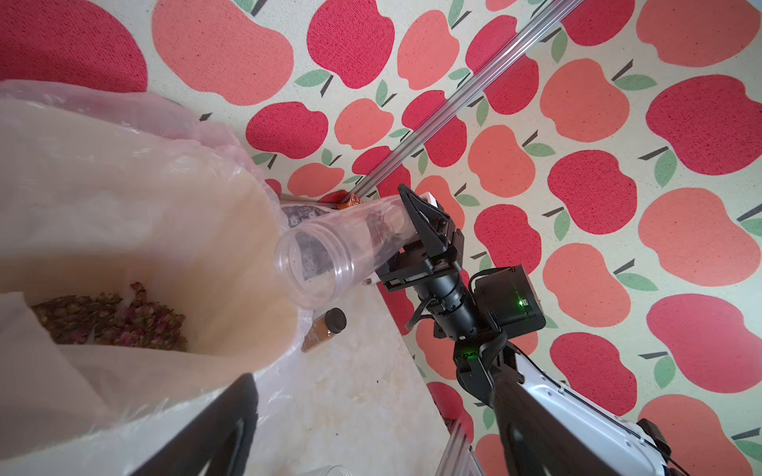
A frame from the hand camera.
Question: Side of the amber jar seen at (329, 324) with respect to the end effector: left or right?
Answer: left

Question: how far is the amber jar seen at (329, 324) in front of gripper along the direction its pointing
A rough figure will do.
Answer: The amber jar seen at (329, 324): 30 cm.

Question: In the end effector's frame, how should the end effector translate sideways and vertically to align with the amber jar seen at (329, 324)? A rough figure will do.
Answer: Move 8 cm left and 27 cm down.

